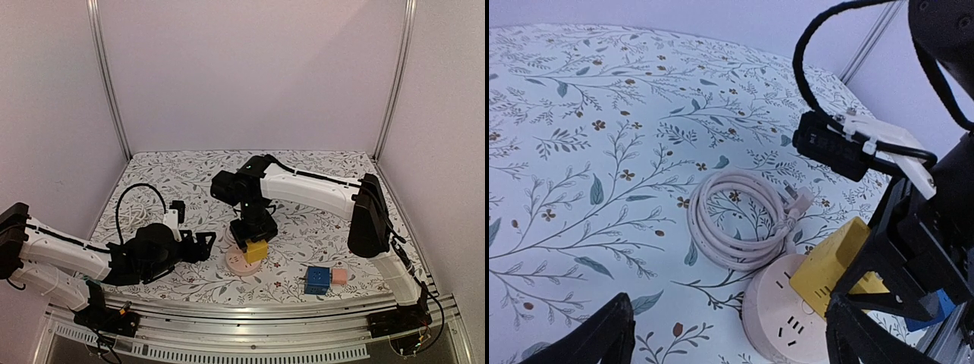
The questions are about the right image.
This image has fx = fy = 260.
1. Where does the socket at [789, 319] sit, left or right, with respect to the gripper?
Right!
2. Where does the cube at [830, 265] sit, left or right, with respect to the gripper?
Right!
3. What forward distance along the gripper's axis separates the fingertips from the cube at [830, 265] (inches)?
About 2 in along the axis.
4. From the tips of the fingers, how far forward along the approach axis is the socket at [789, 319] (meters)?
Approx. 0.05 m.
